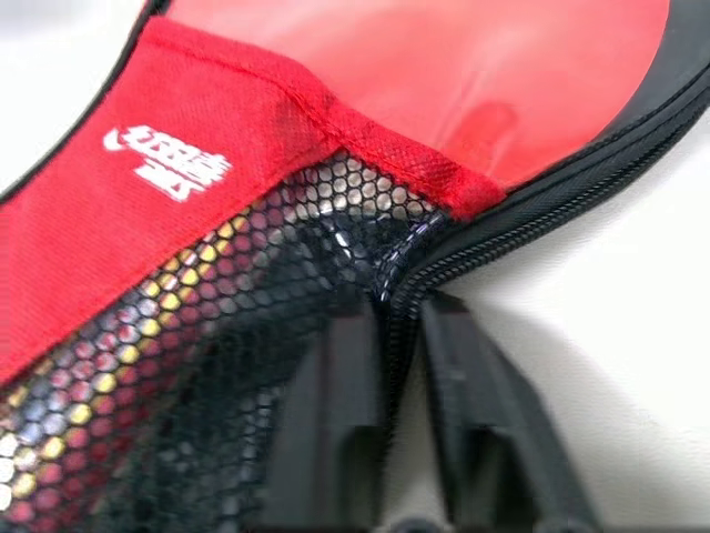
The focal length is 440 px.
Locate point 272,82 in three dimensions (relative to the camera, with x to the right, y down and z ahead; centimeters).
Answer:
(-1.9, -4.6, 10.9)

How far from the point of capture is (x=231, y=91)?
11.1cm

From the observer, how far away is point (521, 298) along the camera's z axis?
3.91 inches

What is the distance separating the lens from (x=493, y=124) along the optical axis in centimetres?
10.0

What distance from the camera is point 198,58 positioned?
0.12 meters

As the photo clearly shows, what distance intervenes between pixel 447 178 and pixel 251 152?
4.5 cm

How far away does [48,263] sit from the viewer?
95 millimetres

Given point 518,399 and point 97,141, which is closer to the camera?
point 518,399

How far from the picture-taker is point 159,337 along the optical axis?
8.5 centimetres

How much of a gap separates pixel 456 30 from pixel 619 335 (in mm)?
89

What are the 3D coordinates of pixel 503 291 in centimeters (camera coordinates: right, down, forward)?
(3.6, 0.6, 10.1)

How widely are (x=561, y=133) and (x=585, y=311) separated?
0.130 ft

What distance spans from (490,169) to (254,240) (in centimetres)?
5.4

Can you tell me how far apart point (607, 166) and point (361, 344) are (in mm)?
65

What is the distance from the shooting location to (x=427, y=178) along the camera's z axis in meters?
0.09

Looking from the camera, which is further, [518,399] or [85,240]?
[85,240]

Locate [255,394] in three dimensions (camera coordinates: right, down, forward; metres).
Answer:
(-0.018, 0.025, 0.086)

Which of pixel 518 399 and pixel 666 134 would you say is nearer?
pixel 518 399

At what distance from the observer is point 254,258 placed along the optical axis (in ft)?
0.31

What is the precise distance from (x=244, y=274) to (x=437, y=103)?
6.2 cm

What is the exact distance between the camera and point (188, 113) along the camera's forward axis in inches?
4.42
